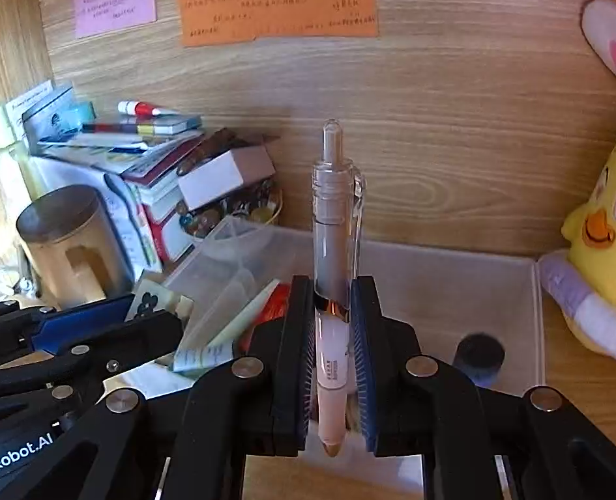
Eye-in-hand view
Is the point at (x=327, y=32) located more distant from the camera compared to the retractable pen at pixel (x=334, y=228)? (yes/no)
Yes.
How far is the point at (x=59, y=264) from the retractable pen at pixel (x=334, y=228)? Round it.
Around 0.30m.
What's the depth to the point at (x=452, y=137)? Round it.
Around 0.34m.
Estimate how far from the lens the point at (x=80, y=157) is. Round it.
Around 0.35m.
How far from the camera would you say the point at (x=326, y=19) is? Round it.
Around 0.31m.
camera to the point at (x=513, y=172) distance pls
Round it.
Around 0.33m.
